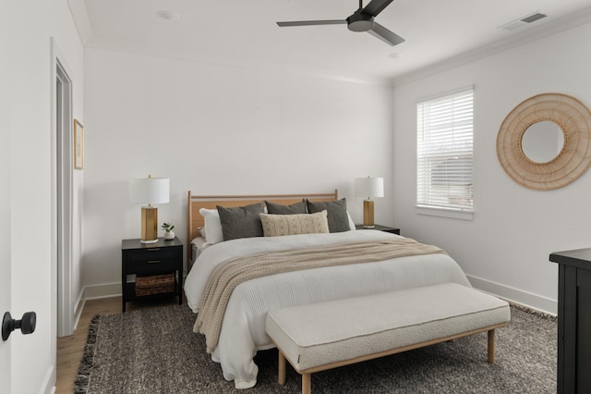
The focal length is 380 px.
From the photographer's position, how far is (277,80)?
4715 mm

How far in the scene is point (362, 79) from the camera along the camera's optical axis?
17.1 ft

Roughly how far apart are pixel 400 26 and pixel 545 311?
9.77 ft

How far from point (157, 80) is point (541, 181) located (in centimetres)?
404

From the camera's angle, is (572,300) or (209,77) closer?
(572,300)

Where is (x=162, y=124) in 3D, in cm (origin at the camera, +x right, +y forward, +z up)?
(-146, 415, 80)

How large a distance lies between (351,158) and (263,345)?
3.34 metres

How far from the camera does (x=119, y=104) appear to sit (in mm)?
3963

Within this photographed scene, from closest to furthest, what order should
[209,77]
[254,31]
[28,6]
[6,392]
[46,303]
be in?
[6,392], [28,6], [46,303], [254,31], [209,77]

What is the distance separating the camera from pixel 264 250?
10.2ft

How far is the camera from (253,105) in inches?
181

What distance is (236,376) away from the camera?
7.39ft

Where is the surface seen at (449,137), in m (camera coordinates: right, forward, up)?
(1.88, 4.59, 0.73)

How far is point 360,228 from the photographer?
4.86 meters

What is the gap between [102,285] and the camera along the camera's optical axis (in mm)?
3932

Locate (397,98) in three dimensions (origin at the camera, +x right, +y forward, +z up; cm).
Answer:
(146, 539, 141)

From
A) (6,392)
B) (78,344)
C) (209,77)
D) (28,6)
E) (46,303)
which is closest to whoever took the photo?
(6,392)

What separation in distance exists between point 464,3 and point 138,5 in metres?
2.66

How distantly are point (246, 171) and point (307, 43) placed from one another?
161cm

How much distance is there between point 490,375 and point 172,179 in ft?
11.3

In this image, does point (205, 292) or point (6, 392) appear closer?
point (6, 392)

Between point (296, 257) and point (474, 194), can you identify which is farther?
point (474, 194)

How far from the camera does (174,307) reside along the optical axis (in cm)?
366
